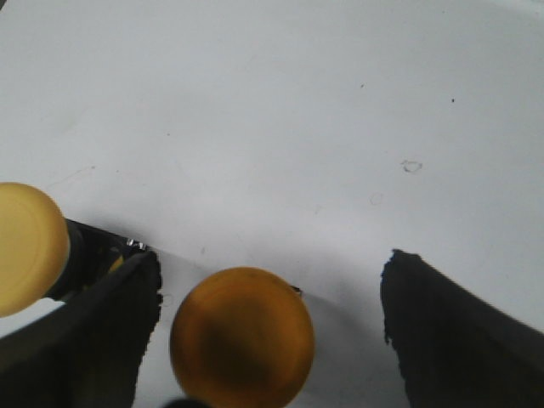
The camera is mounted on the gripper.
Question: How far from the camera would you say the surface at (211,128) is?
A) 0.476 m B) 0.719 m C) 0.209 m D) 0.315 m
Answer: C)

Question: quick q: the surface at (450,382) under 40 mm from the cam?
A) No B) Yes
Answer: A)

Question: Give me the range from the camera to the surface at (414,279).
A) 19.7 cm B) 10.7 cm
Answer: B)

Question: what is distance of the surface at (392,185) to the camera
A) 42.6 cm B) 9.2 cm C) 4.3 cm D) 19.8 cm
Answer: D)

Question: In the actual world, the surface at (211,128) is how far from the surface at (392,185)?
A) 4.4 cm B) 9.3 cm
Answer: B)

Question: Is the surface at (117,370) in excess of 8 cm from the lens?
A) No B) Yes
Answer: B)

